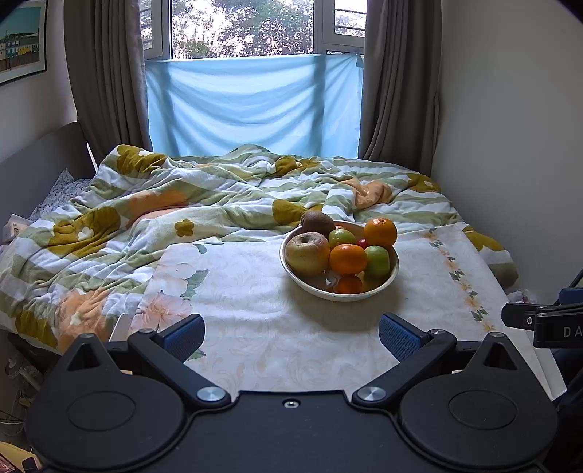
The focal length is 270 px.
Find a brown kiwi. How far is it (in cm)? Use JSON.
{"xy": [318, 223], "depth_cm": 45.8}
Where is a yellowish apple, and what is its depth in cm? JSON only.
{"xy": [307, 252], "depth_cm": 39.4}
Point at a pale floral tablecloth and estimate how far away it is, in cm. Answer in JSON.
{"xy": [254, 327], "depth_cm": 36.0}
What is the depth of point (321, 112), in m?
1.437
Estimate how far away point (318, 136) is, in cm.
153.0
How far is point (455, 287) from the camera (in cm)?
41.6
